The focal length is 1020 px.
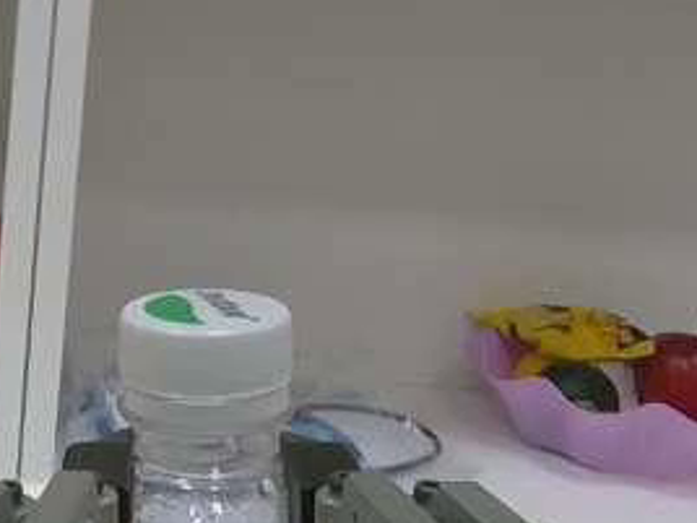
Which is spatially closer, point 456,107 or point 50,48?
point 50,48

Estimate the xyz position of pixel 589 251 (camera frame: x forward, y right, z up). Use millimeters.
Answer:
(882, 192, 9)

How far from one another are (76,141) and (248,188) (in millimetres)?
281

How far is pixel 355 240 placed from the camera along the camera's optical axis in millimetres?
831

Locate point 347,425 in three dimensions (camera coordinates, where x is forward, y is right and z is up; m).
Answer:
(0.673, -0.003, -0.106)

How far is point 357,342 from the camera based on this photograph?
85.0cm

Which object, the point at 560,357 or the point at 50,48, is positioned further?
the point at 560,357

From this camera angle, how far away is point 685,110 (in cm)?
87.7

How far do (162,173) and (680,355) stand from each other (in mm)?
398

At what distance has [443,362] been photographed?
0.872 metres

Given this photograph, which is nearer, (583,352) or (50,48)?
(50,48)

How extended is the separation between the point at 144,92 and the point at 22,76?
25.3 centimetres

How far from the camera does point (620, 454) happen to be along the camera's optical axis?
0.717 m

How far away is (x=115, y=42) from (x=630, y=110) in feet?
1.361

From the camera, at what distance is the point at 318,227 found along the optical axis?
821 millimetres

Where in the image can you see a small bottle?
(206,428)

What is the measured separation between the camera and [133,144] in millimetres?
769

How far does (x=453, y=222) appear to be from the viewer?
84.8cm
